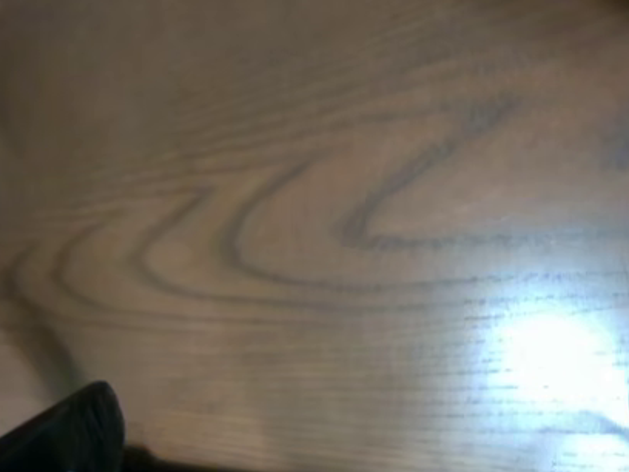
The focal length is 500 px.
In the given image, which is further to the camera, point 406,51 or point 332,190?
point 332,190

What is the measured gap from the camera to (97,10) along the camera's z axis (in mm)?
357

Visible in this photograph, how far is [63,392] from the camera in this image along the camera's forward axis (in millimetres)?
483

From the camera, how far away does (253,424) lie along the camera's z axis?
349 mm

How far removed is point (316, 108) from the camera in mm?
272

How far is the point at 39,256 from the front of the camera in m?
0.46

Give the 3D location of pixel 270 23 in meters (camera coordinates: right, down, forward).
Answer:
(-0.024, -0.118, 0.279)

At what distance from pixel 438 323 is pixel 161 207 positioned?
20.9 centimetres

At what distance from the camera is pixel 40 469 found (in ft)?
0.24

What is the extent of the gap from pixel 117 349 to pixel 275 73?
0.27m

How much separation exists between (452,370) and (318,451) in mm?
115

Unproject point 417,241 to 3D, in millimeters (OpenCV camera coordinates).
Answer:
(53, 3, 253)

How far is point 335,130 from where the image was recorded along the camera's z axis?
26.8 cm

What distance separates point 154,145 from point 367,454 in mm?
243

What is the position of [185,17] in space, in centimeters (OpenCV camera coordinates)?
(-7.8, -13.4, 31.3)

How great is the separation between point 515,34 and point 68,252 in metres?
0.38

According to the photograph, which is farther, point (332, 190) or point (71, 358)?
point (71, 358)

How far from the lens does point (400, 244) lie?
0.26 m

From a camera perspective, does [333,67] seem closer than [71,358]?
Yes

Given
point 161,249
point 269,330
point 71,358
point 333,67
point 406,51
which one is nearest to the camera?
point 406,51

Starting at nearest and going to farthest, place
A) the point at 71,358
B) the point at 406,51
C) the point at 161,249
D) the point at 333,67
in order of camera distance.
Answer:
the point at 406,51 → the point at 333,67 → the point at 161,249 → the point at 71,358

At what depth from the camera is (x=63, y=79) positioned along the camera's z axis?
393 mm

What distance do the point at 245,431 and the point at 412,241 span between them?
192 millimetres
